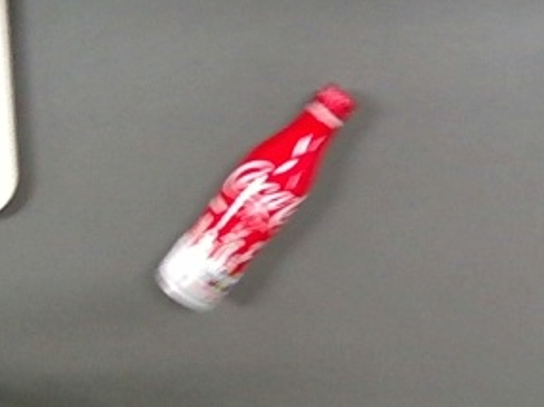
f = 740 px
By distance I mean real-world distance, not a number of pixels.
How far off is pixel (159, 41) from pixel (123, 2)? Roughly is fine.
37 millimetres.
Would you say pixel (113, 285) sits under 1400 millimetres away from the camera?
Yep.
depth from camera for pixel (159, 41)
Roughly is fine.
568 millimetres.
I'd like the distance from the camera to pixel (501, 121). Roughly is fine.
552 millimetres.
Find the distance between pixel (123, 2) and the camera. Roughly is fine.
566 millimetres.
